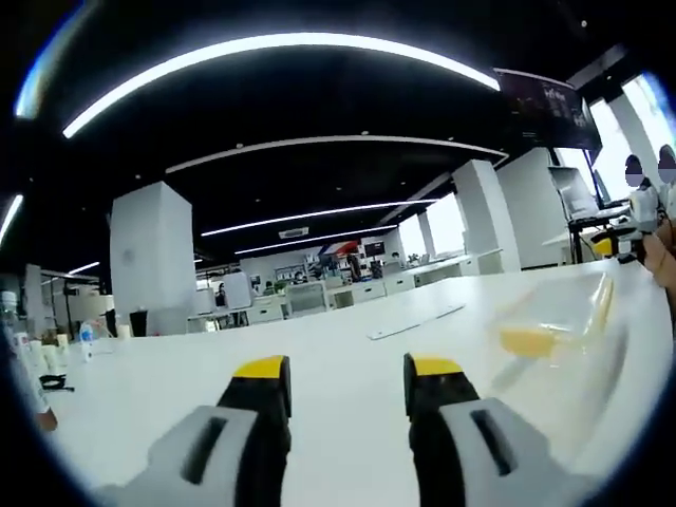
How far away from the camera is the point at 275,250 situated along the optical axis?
512.9 cm

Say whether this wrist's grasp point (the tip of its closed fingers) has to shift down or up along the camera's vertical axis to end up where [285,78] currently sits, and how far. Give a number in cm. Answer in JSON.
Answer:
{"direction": "up", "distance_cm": 175.6}

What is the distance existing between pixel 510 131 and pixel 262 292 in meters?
6.30

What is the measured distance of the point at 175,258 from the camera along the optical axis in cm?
243.6

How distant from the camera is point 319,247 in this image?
17.273 ft

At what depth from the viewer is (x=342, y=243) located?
5.31 m

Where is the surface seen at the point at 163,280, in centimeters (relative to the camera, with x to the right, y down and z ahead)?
(-217.2, 32.3, 201.7)

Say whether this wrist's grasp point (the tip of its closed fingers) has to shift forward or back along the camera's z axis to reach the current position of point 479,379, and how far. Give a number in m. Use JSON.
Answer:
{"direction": "forward", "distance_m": 0.075}

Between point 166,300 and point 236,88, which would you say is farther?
point 166,300

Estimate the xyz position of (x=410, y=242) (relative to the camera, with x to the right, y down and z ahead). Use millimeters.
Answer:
(1685, -282, 5484)

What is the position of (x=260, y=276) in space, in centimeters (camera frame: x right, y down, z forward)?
(-197.7, 53.7, 501.7)

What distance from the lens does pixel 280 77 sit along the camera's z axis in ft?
5.24

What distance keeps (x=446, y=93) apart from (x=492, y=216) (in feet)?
8.49

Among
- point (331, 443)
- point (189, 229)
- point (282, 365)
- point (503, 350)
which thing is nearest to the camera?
point (282, 365)

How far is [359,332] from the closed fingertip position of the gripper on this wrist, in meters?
0.48

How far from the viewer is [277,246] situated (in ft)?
16.87

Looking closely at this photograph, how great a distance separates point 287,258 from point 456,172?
4372mm

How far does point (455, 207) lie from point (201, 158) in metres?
5.41

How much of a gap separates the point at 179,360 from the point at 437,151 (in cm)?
433.3

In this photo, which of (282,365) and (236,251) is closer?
(282,365)

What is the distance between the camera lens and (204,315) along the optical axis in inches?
81.38

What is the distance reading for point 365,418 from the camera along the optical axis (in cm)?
19.3

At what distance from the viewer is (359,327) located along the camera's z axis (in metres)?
0.62

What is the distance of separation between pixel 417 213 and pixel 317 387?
18.606 feet

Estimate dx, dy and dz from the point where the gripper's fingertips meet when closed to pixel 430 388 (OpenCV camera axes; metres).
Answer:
(0.033, -0.002, -0.060)

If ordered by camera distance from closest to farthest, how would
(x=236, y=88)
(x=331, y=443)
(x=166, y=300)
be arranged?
(x=331, y=443) < (x=236, y=88) < (x=166, y=300)

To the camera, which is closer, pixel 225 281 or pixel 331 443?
pixel 331 443
